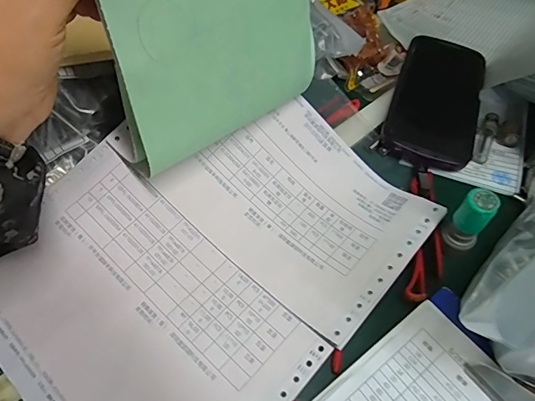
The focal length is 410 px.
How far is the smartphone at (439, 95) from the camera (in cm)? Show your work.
Edges: (454, 43), (419, 166)
Real span parallel to the image plane ≈ 12.4 cm
Span in the image = √((454 - 419)² + (166 - 43)²) = 128 px
Depth = focal length × real span / span in the image = 410 × 12.4 / 128 = 39.7 cm
